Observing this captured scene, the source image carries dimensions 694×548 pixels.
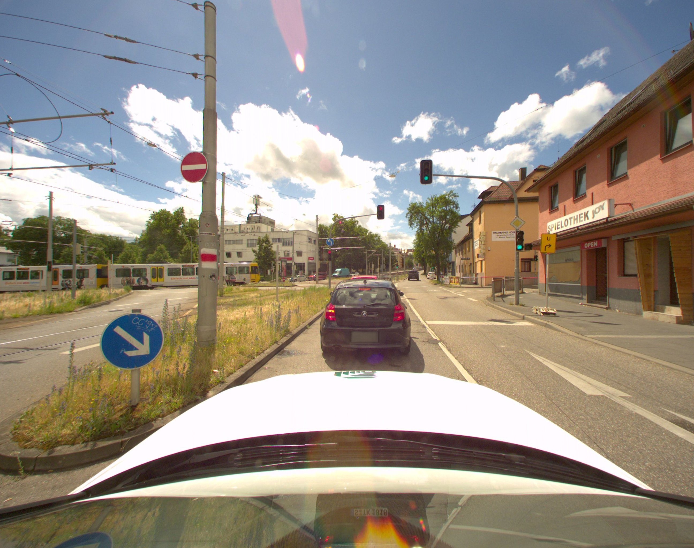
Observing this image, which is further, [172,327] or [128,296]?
[128,296]

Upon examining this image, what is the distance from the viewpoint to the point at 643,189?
840 centimetres

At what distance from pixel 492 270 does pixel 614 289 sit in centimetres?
1717

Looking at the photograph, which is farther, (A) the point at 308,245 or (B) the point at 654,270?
(A) the point at 308,245

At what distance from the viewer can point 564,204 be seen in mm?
12716

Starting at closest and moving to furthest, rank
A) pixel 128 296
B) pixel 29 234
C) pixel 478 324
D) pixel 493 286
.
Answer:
pixel 478 324
pixel 493 286
pixel 128 296
pixel 29 234

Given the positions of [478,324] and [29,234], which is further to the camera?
[29,234]

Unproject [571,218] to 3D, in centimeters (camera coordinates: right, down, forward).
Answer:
(905, -218, 1068)

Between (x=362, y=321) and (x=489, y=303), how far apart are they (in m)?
9.65

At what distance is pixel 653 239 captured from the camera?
8.01 m

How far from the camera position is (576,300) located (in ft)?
38.7

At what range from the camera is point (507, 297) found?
1430 cm

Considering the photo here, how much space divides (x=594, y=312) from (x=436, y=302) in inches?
235

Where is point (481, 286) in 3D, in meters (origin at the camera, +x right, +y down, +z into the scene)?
(12.42, 1.34, 24.88)

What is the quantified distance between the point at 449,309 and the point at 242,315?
25.9 feet

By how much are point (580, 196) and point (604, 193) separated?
1.49m

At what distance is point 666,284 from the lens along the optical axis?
7.84m

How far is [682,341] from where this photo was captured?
5.26m

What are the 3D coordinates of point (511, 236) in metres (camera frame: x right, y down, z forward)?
(15.81, -3.48, 25.70)

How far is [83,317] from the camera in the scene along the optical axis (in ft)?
32.6

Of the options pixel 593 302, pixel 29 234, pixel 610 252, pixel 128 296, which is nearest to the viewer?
pixel 610 252

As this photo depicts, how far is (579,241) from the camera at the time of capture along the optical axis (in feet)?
37.5

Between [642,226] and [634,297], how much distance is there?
2395 mm
